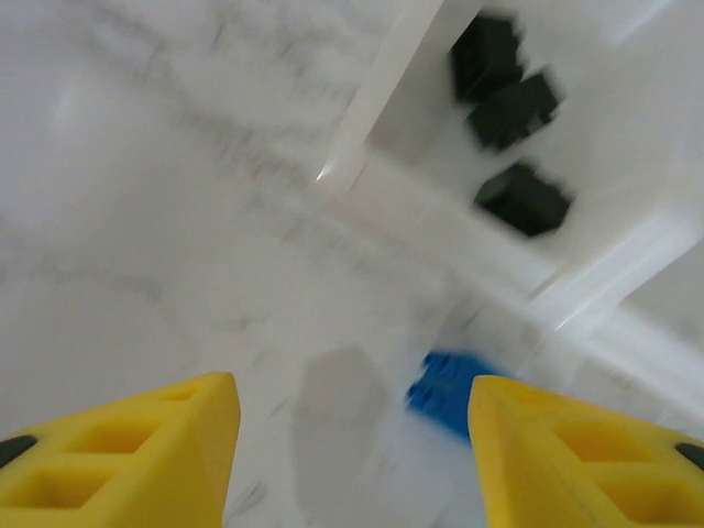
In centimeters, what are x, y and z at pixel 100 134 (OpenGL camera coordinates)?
(-10.6, 5.4, -18.1)

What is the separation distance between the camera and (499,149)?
0.719 feet

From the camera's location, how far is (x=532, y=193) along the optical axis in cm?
19.1

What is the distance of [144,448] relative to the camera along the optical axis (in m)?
0.06

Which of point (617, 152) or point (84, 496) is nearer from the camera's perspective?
point (84, 496)

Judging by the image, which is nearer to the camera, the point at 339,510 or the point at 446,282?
the point at 339,510

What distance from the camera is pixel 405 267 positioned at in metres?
0.21

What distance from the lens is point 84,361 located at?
0.17 m

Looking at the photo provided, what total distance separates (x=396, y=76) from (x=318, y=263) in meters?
0.09

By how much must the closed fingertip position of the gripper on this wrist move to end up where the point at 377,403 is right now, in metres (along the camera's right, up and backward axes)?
(0.011, -0.034, -0.099)

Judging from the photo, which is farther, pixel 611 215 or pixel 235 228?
pixel 235 228

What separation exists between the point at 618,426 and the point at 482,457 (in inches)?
1.11

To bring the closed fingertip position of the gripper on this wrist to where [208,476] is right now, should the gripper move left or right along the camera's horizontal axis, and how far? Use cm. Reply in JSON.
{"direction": "left", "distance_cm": 2.7}

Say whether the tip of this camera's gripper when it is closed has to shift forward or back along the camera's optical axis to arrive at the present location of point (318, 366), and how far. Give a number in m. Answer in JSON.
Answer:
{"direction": "forward", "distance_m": 0.095}

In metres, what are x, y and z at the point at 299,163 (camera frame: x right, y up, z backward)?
(-0.024, 0.046, -0.202)

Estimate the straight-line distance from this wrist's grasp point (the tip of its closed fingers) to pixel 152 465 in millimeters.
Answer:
46

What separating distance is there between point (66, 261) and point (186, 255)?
4.6 centimetres

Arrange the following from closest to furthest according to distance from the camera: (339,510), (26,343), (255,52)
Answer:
1. (26,343)
2. (339,510)
3. (255,52)

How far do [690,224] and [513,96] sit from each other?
91 mm

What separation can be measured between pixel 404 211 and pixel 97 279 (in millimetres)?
126

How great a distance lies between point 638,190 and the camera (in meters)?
0.16

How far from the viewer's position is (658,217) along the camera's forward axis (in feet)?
0.50

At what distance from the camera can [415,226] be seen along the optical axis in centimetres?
17.2

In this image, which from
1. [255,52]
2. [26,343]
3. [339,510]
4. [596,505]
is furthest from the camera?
[255,52]

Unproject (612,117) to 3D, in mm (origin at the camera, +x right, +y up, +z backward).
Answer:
(124, 69, -202)

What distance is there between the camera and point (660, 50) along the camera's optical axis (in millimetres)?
197
